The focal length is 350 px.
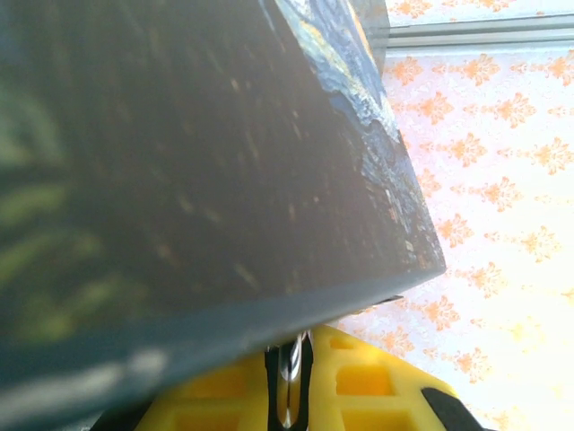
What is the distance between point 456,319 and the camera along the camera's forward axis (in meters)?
0.587

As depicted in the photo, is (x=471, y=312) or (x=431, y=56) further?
(x=431, y=56)

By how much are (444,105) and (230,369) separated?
0.673 m

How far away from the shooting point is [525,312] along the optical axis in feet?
1.804

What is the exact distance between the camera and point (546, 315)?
0.538 metres

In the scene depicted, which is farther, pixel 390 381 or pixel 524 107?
pixel 524 107

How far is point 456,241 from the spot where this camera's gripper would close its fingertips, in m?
0.586

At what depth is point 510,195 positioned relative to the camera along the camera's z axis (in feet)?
1.880

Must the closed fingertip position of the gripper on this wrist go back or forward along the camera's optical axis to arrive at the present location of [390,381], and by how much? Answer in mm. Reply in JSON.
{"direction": "back", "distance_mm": 25}

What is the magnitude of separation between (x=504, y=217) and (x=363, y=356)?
608mm

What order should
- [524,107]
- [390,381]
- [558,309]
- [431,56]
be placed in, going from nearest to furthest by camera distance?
[390,381]
[558,309]
[524,107]
[431,56]

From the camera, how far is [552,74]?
0.564 metres

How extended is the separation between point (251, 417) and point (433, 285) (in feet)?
2.016

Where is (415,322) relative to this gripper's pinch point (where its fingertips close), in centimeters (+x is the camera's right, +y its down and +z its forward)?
(23.0, 15.0, 51.6)

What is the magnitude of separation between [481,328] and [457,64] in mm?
457

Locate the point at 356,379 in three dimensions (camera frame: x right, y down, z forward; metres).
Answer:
(0.015, 0.033, 0.071)

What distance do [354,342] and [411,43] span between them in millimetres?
693

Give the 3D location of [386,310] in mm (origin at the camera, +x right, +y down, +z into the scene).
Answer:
(185, 168, 630)

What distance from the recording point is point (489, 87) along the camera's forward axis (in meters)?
0.601

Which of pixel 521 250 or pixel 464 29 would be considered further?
pixel 464 29

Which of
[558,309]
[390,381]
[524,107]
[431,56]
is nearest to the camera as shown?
[390,381]

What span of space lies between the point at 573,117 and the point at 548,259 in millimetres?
227

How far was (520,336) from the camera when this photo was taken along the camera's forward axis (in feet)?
1.802

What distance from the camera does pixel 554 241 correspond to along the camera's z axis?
0.543 m

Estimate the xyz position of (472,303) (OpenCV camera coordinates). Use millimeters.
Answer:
(314, 145, 580)

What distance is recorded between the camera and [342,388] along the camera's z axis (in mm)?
66

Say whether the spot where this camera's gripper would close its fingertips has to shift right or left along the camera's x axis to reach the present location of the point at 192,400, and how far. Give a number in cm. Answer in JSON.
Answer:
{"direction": "left", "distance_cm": 1.7}
